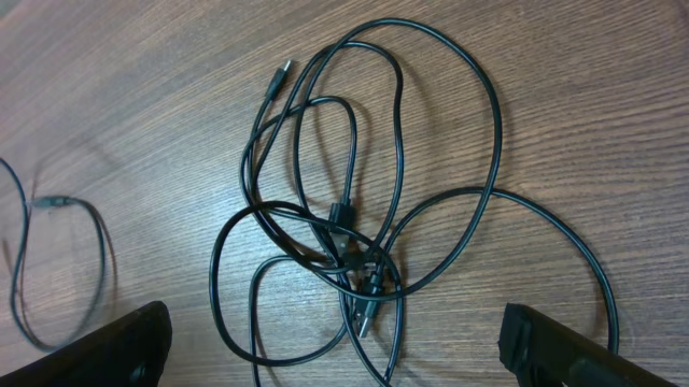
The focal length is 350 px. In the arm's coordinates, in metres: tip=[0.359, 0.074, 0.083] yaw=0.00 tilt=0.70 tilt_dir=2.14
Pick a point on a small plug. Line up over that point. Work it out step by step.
Small plug: at (278, 80)
Where the gripper would land: (413, 285)
Error right in the image ~ -0.086 m
Error up in the image ~ 0.125 m
Image right, in the arm's axes = (cos(yaw), sin(yaw)) = (cos(0.00), sin(0.00)) = (1.000, 0.000)
Image up, in the arm's axes = (-sin(yaw), cos(yaw)) = (0.000, 1.000)
Move = error right * image right + error up * image up = -0.086 * (1.000, 0.000) + 0.125 * (0.000, 1.000) = (-0.086, 0.125) m
Target = tip + move = (0.359, 0.074) + (-0.086, 0.125) = (0.273, 0.199) m
Length of the move = sqrt((-0.086)**2 + 0.125**2) = 0.152 m
Lined up already (within 0.02 m)? 0.152 >= 0.02, so no
